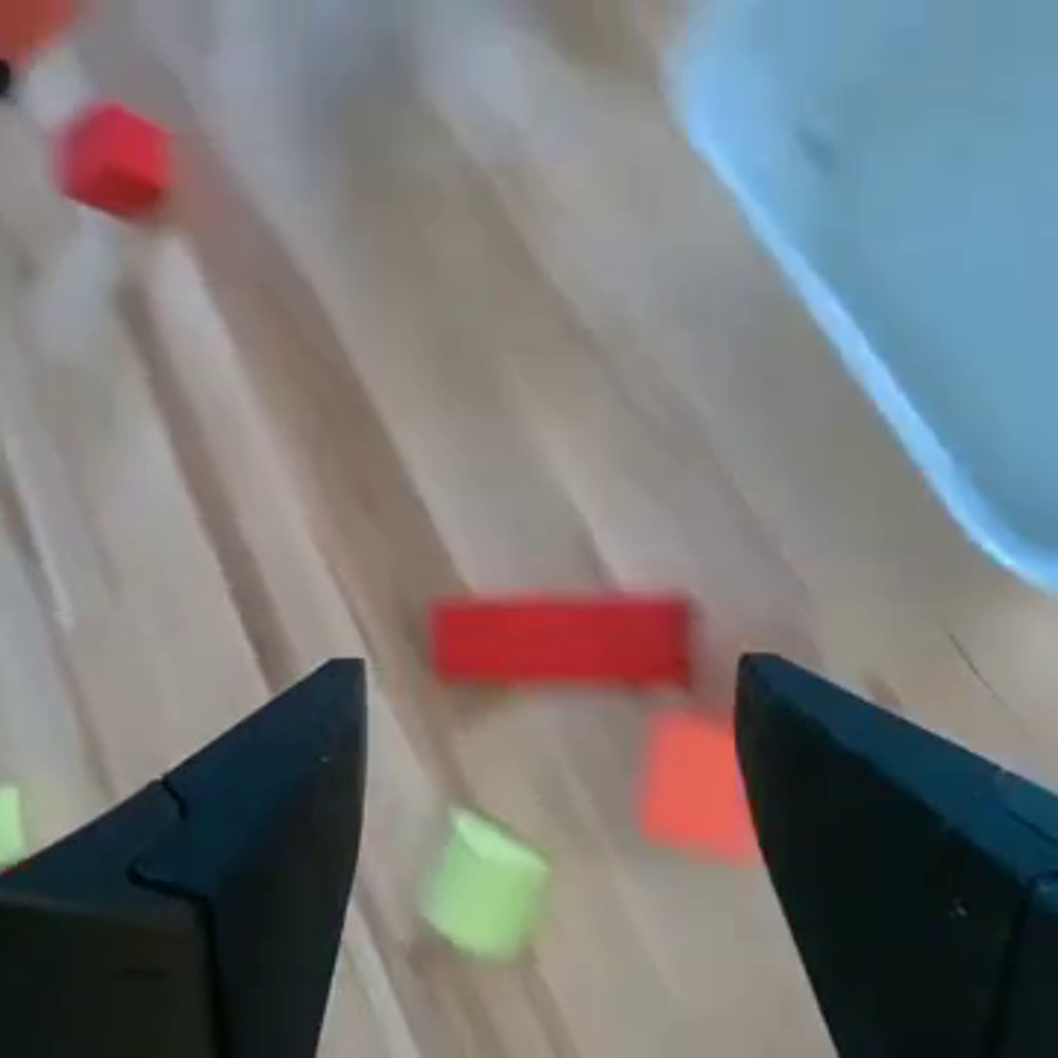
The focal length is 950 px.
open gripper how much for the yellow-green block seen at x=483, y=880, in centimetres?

Roughly 3.3 cm

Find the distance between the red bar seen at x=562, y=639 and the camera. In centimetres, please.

Roughly 26.9 cm

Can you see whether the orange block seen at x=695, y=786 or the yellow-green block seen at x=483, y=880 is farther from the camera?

The yellow-green block

